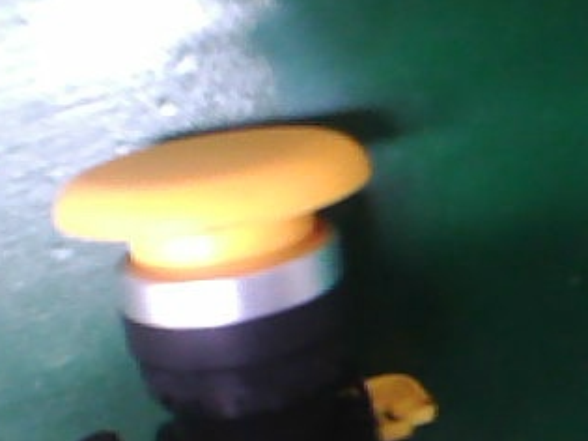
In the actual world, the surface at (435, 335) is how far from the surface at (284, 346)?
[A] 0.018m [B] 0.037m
B
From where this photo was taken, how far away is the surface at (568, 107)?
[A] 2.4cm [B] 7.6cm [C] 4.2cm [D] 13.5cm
D
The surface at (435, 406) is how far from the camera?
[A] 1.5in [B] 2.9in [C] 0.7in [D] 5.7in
D
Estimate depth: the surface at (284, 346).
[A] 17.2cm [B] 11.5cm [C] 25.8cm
B
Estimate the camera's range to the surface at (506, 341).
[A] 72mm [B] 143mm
B
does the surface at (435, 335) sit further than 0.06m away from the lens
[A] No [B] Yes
B
